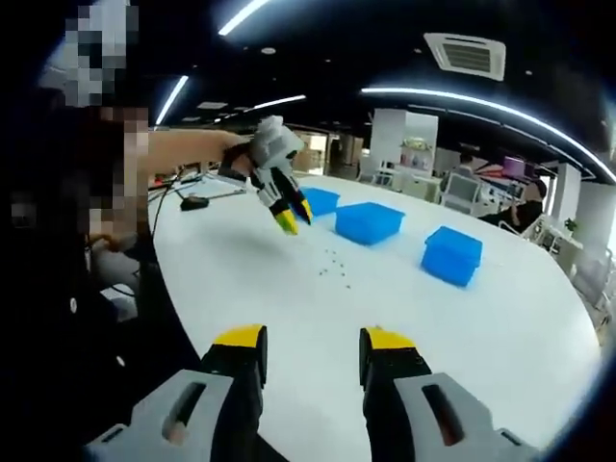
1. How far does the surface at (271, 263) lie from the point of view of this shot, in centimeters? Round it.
Somewhere near 33 centimeters.
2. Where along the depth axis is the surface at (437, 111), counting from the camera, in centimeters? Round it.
348 centimeters, roughly.
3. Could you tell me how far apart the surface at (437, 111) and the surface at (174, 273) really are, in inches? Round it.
Roughly 212 inches.
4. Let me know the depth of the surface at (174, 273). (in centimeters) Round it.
Estimated at 27 centimeters.
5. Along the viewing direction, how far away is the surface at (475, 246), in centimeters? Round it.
I'd estimate 37 centimeters.
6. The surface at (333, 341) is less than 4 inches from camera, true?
No
